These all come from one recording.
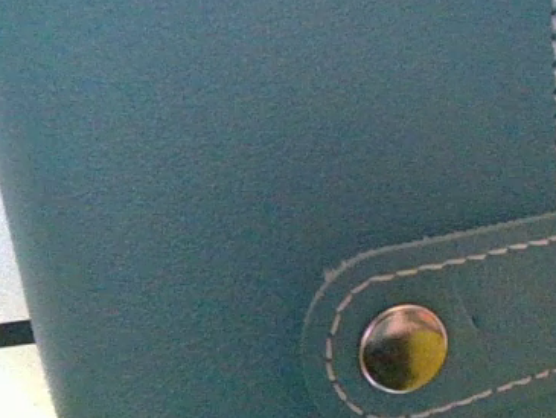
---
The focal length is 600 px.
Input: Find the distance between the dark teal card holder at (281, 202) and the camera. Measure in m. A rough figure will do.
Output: 0.06 m
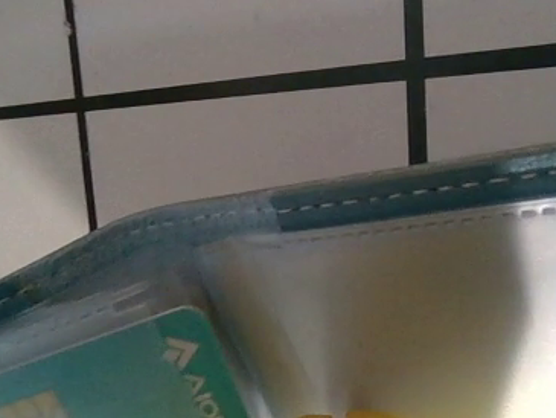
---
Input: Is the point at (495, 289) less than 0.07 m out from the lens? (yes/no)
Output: No
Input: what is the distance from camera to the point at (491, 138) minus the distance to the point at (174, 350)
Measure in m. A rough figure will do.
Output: 0.03 m
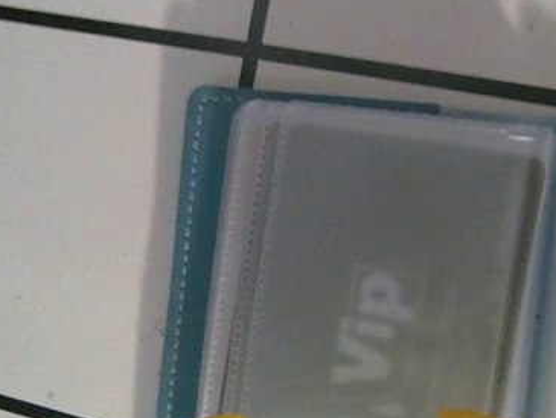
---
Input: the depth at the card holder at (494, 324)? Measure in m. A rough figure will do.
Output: 0.12 m
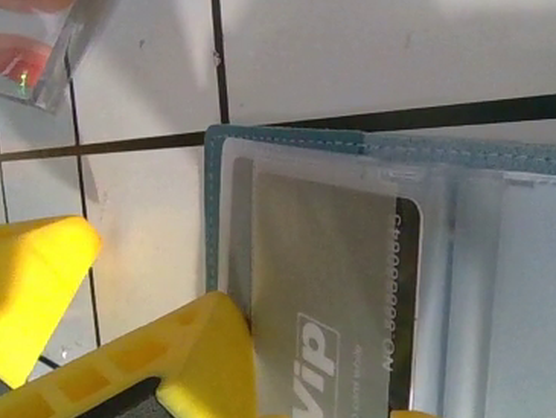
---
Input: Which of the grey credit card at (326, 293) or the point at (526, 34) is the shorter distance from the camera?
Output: The point at (526, 34)
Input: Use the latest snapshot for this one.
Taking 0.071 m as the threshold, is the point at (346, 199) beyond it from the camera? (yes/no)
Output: Yes
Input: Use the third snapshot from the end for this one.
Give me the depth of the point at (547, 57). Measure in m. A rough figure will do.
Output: 0.10 m
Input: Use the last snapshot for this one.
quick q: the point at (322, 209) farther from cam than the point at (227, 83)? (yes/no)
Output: No
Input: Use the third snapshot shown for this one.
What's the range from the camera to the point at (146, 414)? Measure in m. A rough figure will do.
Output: 0.15 m
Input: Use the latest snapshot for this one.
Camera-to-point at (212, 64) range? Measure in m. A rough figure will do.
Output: 0.17 m
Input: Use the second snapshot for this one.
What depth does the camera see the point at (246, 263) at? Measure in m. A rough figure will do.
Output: 0.09 m
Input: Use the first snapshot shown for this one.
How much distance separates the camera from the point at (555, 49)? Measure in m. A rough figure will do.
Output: 0.06 m
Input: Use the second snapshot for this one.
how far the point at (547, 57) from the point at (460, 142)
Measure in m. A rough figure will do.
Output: 0.02 m
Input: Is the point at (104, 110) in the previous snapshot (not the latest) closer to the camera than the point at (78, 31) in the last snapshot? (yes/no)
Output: Yes
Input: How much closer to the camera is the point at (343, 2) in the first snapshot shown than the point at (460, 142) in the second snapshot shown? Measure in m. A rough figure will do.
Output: 0.05 m
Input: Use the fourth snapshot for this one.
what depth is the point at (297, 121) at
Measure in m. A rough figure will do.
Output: 0.14 m
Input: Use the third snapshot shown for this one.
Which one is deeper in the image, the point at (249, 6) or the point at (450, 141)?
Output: The point at (249, 6)
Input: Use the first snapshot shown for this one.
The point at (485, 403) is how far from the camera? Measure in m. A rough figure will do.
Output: 0.06 m
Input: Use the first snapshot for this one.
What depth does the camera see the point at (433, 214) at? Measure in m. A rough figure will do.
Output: 0.06 m
